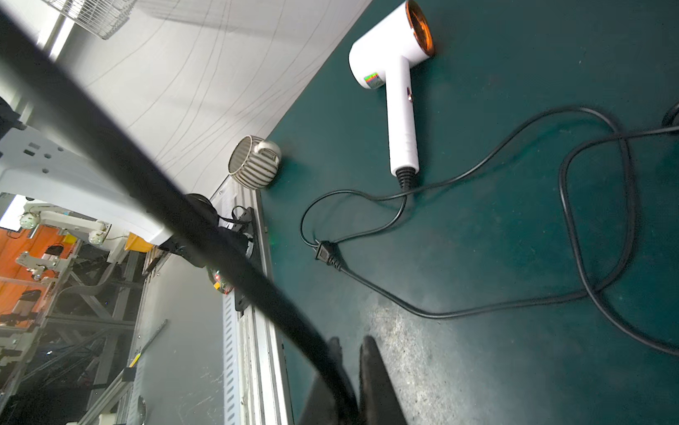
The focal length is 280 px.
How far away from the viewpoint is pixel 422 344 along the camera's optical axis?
279 mm

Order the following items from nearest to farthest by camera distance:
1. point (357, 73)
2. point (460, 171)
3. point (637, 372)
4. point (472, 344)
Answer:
point (637, 372) → point (472, 344) → point (460, 171) → point (357, 73)

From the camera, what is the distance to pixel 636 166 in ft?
0.689

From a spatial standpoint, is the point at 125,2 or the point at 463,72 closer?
the point at 463,72

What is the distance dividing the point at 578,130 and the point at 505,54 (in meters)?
0.136

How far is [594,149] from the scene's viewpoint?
0.232 meters

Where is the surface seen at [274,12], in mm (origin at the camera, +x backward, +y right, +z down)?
(-574, -138, -398)

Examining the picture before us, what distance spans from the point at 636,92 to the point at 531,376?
237 millimetres

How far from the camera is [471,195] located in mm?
294

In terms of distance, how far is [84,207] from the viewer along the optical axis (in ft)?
1.169

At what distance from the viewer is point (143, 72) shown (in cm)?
57.4

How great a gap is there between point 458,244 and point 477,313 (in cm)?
6.4

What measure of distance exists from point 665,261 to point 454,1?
0.419 meters

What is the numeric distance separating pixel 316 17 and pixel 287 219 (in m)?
0.430

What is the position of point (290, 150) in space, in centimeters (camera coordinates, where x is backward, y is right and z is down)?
(-61.7, -10.7, -13.1)

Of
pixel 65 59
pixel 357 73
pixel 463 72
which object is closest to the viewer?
pixel 463 72

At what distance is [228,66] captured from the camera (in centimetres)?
61.3

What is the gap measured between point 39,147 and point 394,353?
0.438 meters

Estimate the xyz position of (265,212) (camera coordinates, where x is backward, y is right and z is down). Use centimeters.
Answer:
(-58.5, -15.1, -0.1)

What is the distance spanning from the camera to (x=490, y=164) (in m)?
0.291

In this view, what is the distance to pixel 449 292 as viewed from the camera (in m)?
0.277

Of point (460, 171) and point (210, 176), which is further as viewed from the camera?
point (210, 176)

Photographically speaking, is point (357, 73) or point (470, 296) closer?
point (470, 296)
